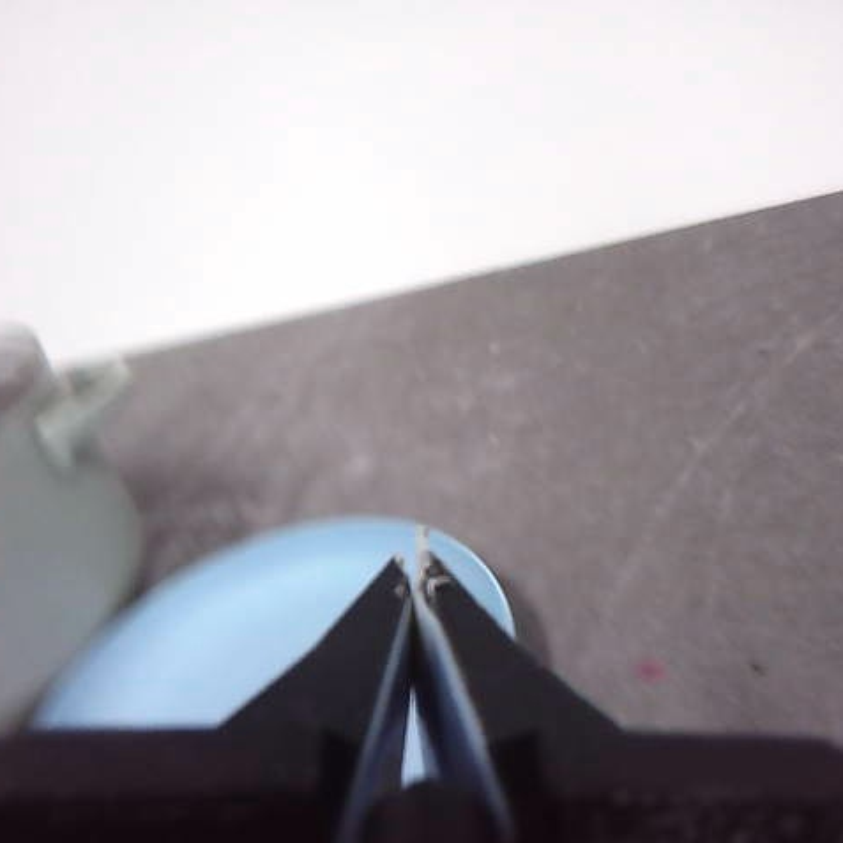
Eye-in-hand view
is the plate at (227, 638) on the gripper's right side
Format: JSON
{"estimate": false}
